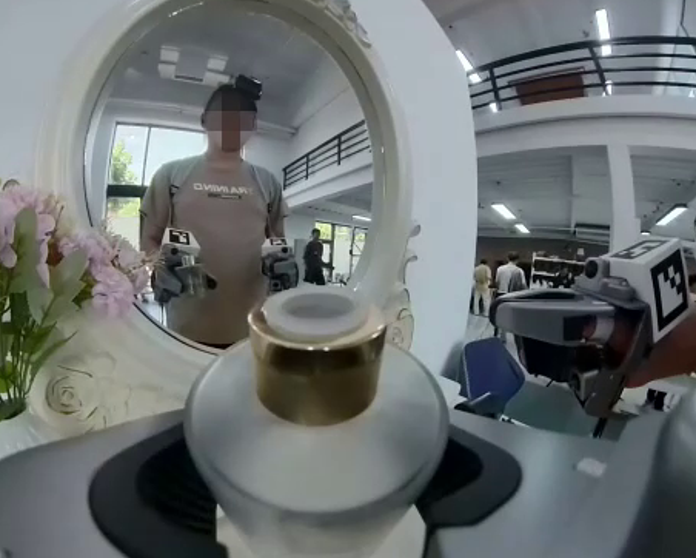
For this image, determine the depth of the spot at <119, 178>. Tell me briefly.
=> Roughly 2963mm.
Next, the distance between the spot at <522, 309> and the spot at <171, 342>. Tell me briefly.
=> Roughly 348mm in a straight line.
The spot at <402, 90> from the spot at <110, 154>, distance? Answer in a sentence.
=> My estimate is 5399mm.
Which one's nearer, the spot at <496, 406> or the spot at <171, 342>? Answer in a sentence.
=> The spot at <171, 342> is in front.
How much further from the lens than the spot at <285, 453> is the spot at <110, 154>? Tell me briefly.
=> Close to 2681mm.
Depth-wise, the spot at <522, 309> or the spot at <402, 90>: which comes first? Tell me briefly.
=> the spot at <522, 309>
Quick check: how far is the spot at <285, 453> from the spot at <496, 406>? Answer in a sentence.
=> My estimate is 541mm.
